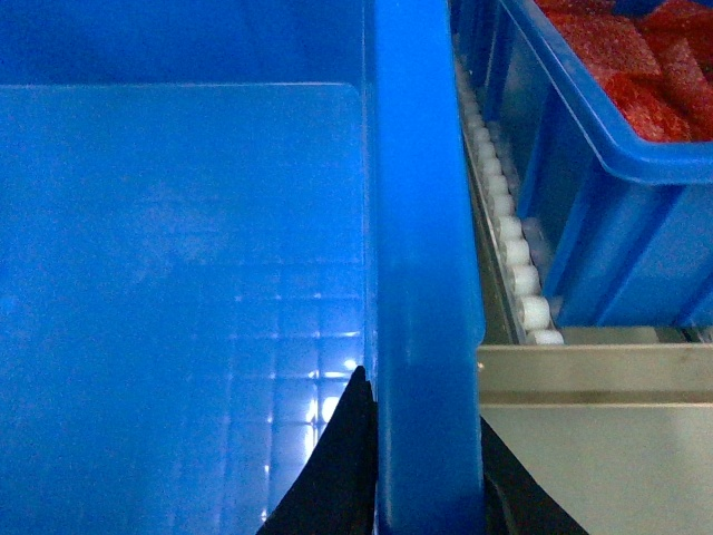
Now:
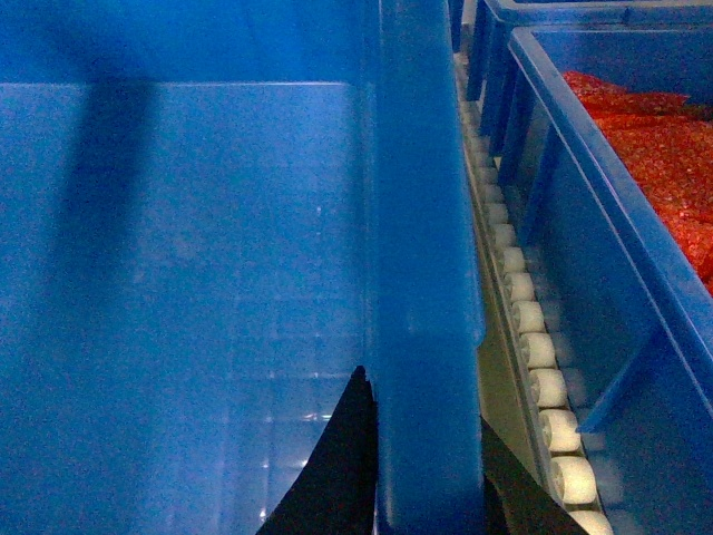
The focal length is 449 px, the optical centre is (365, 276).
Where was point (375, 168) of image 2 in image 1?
moved
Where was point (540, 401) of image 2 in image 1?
[514, 292]
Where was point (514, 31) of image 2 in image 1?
out of view
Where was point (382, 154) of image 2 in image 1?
moved
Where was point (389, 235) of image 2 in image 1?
moved
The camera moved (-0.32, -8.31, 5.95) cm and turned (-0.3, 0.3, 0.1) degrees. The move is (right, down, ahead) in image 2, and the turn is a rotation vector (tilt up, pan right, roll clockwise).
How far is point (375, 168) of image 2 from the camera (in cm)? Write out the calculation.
In image 1: it moved, so can't triangulate
Depth by eye ≈ 8.1 cm
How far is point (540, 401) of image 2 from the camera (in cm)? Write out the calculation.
In image 1: (514, 292)
Lens distortion: small
Corrected for the turn = (514, 292) rotated by (0.3, -0.3, -0.1) degrees = (511, 289)
Disparity in y = 289 − 401 = -112 px
Pixels from centre = 289 − 276 = 13 px
Depth = (focal length × move down − pixels from centre × move ahead) ÷ disparity = (449 × (-8.31) − 13 × 5.95) ÷ (-112) = (-3731.19 − 77.35) ÷ (-112) = -3808.54 ÷ (-112) = 34.0 cm
